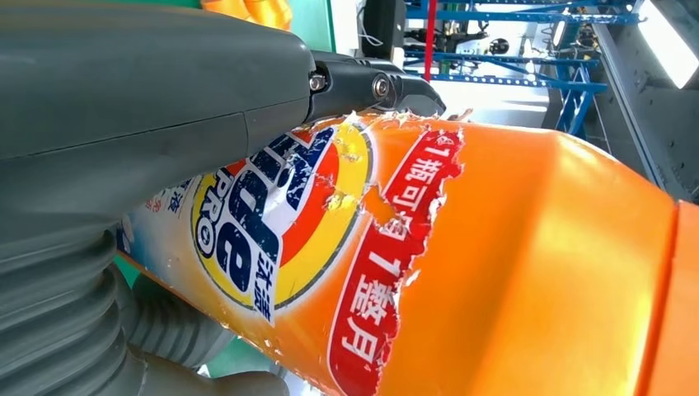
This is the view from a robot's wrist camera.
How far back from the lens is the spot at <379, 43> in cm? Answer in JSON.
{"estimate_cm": 103.6}
